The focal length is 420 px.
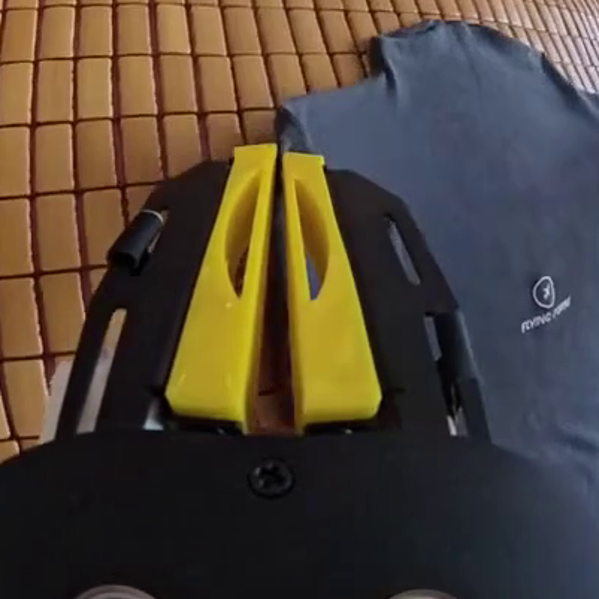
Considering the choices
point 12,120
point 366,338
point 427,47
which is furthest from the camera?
point 427,47

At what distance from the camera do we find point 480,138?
303mm

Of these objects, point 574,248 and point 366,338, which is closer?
point 366,338

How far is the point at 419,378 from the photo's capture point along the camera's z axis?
0.239 ft

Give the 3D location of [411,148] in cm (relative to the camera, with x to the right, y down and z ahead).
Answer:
(8.1, -10.3, 27.8)

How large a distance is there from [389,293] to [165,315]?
4.3 centimetres

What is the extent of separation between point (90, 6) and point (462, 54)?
0.291 metres

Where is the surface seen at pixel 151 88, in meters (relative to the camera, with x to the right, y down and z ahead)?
(-0.086, -0.114, 0.207)

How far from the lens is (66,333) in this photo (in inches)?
7.67

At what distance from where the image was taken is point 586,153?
0.353 meters

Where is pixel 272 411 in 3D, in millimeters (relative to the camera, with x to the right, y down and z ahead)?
(-14, 63, 239)

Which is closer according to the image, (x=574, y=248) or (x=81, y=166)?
(x=81, y=166)

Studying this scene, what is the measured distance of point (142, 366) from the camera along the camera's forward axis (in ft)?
0.235

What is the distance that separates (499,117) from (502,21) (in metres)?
0.113

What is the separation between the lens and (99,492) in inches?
2.14

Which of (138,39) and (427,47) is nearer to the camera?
(138,39)

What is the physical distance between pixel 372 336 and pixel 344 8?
0.917 feet

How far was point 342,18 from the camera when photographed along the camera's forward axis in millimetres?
254

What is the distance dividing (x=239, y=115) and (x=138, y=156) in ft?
0.216

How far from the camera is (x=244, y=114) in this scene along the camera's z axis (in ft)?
0.749

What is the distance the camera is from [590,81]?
0.368 m

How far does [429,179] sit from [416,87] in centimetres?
7.1

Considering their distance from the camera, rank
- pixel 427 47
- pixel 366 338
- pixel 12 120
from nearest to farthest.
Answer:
pixel 366 338, pixel 12 120, pixel 427 47
